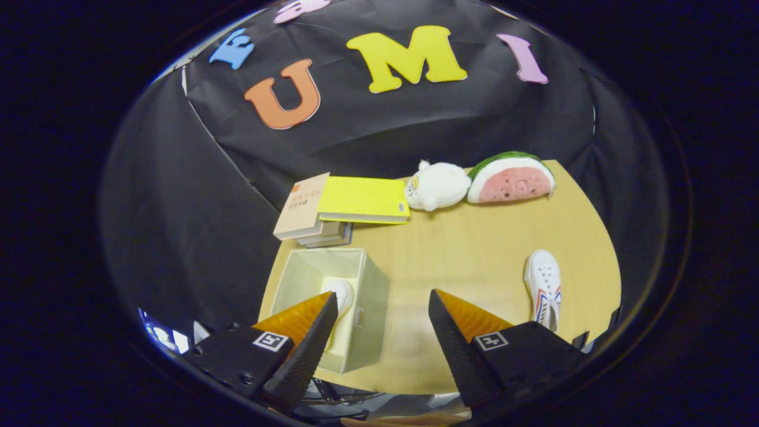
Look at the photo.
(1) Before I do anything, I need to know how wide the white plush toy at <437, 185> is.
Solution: 178 mm
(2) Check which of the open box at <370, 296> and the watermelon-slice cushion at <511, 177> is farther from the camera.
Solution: The watermelon-slice cushion
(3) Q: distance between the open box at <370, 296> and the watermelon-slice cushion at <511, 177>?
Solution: 478 mm
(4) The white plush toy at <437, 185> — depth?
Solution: 492 mm
